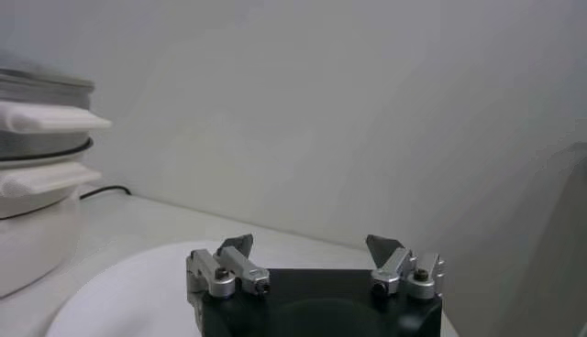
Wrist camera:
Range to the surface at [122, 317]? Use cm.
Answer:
30.0 cm.
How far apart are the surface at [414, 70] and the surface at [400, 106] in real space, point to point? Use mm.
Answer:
64 mm.
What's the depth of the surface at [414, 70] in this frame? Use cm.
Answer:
51.5 cm.
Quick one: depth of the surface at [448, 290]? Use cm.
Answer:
58.0 cm.
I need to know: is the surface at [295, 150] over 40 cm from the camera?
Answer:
Yes.
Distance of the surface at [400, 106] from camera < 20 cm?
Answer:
No.
